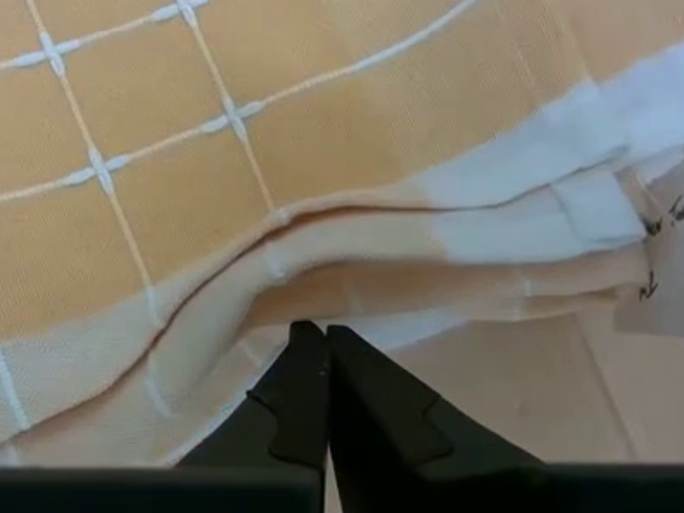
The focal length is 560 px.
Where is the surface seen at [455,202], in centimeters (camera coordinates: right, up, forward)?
(2.6, 1.3, 13.7)

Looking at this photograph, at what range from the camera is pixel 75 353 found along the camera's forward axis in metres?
0.124

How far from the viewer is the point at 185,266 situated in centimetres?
13.2

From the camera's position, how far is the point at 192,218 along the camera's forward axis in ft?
0.440

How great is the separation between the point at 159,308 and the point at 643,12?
141mm

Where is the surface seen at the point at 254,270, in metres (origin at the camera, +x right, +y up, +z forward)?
(-0.020, -0.003, 0.127)

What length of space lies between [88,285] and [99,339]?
0.013 meters

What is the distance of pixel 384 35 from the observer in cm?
14.4

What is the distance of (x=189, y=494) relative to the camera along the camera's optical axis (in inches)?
1.35

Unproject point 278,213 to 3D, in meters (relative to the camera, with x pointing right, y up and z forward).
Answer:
(-0.015, 0.010, 0.134)

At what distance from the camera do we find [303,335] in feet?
0.326

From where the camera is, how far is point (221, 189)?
13.6 centimetres

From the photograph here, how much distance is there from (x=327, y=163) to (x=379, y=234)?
0.076ft

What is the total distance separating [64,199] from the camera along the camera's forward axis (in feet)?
0.428

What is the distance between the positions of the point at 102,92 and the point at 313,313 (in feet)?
0.252

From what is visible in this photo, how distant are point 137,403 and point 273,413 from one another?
0.070m

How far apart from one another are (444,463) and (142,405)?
8.9 centimetres

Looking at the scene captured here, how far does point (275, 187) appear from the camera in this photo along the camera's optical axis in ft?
0.450
